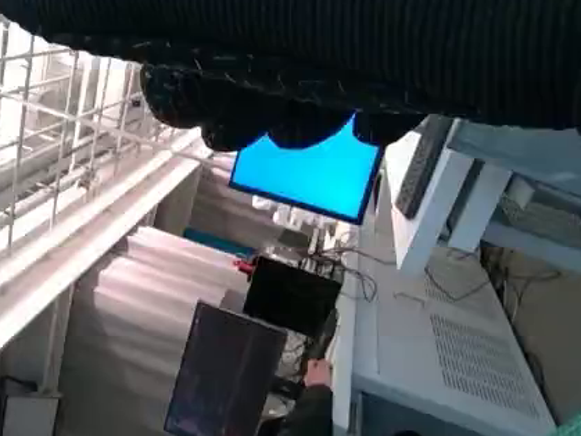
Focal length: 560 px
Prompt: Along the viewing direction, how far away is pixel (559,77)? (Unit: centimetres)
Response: 5.8

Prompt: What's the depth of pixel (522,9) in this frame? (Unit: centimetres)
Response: 5.6

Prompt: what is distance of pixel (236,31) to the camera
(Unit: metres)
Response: 0.063

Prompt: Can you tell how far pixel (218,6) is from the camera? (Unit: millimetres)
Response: 62

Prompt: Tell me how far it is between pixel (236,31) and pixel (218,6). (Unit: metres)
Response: 0.003

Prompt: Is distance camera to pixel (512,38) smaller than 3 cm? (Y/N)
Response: N.

